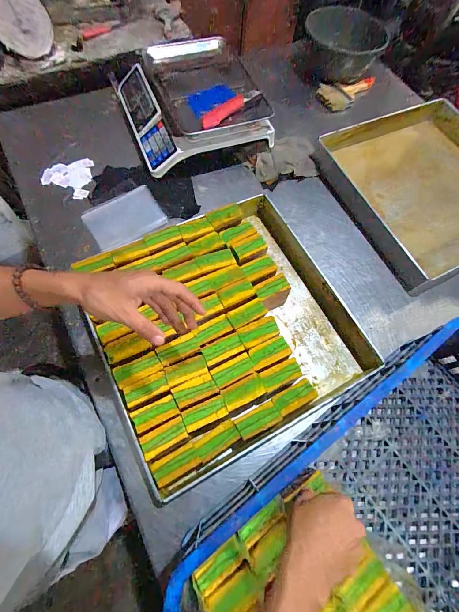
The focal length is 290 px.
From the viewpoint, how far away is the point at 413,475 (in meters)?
0.506

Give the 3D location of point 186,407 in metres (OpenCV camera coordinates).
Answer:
(-0.071, 0.166, 0.469)

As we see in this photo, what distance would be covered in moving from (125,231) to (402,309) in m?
0.675

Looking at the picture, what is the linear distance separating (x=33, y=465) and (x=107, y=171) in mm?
681

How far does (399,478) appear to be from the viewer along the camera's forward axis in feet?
1.652

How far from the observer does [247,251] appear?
59.3cm

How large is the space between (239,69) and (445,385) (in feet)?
3.020

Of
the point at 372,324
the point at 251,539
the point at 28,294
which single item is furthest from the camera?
the point at 372,324

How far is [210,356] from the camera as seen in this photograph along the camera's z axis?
503mm

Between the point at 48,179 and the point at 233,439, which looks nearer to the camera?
the point at 233,439

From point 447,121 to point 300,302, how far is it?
0.759m

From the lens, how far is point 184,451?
0.445m

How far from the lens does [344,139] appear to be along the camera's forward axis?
31.14 inches

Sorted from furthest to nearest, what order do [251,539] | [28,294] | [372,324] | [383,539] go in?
[372,324]
[383,539]
[251,539]
[28,294]

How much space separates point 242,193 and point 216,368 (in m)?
0.498

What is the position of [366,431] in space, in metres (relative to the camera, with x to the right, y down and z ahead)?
(0.255, 0.233, 0.532)

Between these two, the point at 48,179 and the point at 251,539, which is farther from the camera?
the point at 48,179

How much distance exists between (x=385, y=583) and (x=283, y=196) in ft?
2.495

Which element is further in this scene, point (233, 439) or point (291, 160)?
point (291, 160)

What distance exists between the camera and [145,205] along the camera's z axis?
2.291ft

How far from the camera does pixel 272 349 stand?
51.8cm

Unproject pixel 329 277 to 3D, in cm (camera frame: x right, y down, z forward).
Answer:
(23.4, -6.6, 66.7)

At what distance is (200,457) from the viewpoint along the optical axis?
0.445 meters
